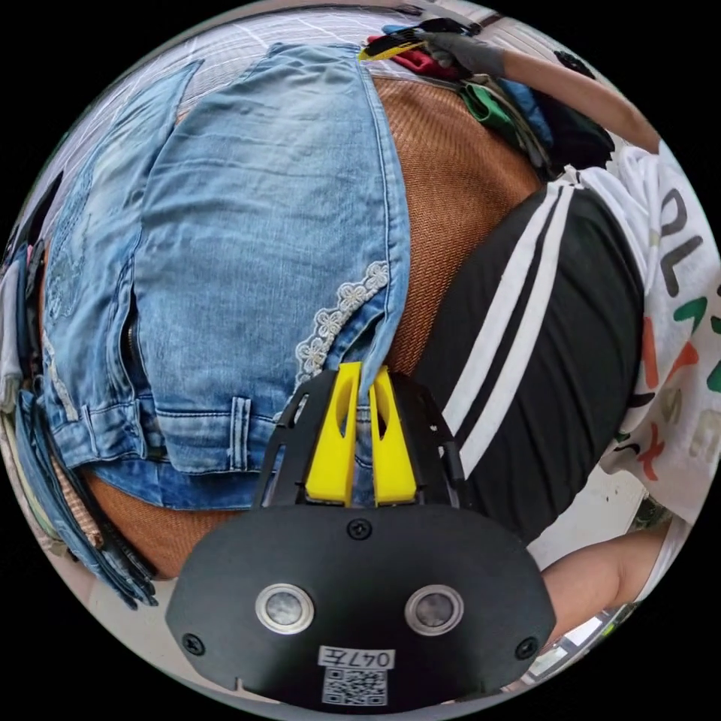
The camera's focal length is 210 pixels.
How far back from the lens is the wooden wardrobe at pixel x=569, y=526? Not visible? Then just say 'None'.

None

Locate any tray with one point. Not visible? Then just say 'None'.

None

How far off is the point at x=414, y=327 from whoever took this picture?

307 mm.

